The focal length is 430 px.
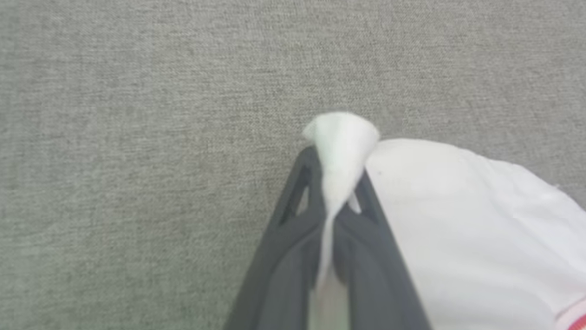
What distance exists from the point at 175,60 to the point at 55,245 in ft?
0.27

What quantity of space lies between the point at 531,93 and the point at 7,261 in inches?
8.85

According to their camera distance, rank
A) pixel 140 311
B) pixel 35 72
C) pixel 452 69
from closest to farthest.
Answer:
1. pixel 140 311
2. pixel 35 72
3. pixel 452 69

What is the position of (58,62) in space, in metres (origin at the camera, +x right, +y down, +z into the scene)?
(-0.091, -0.041, 0.173)

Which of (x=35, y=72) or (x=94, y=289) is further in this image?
(x=35, y=72)

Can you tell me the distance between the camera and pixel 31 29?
17.7 centimetres

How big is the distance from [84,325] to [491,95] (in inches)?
7.36

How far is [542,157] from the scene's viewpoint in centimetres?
18.6

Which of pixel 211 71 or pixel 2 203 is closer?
pixel 2 203

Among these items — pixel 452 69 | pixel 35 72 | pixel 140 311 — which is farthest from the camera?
pixel 452 69

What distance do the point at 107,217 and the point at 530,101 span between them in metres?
0.19

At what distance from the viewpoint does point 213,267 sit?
15.3 centimetres

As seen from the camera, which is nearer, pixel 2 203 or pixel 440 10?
pixel 2 203

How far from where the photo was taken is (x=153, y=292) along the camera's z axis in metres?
0.15

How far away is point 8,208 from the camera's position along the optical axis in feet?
0.50

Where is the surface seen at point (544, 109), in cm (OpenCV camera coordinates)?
(12.4, -2.7, 19.6)

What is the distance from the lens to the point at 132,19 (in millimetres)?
185

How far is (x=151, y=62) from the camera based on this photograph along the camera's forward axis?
0.585 feet

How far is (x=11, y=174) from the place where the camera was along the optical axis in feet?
0.51

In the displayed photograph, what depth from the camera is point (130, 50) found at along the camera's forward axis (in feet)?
0.59

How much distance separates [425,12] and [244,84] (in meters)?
0.10

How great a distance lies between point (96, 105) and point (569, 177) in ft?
0.67

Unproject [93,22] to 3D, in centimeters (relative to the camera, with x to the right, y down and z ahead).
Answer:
(-8.3, -6.0, 18.2)
